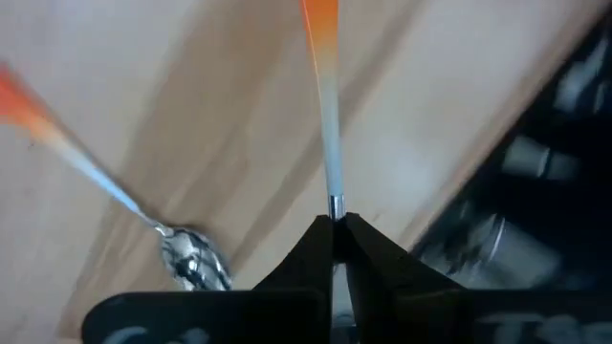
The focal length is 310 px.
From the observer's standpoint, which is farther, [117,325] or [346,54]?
[346,54]

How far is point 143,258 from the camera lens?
196 mm

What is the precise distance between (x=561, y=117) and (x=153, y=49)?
305 millimetres

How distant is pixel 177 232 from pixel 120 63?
0.334 feet

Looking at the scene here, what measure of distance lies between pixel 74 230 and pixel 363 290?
176 mm

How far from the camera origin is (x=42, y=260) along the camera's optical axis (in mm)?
175

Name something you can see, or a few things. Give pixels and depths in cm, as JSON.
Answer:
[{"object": "spoon", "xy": [191, 263], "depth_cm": 20.3}]

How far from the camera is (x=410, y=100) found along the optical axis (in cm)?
21.3

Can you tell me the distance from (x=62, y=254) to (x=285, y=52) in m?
0.173

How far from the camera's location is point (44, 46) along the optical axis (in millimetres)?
137

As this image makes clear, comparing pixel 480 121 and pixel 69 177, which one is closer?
pixel 69 177

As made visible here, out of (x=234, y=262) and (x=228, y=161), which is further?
(x=234, y=262)

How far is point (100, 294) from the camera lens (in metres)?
0.196

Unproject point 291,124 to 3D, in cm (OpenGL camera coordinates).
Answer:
(-1.1, 3.1, -19.2)

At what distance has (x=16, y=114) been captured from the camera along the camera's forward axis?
143 mm

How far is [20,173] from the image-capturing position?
154mm

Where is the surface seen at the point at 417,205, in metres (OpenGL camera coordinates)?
(0.090, -0.026, -0.257)

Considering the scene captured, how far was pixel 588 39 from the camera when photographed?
0.236 meters
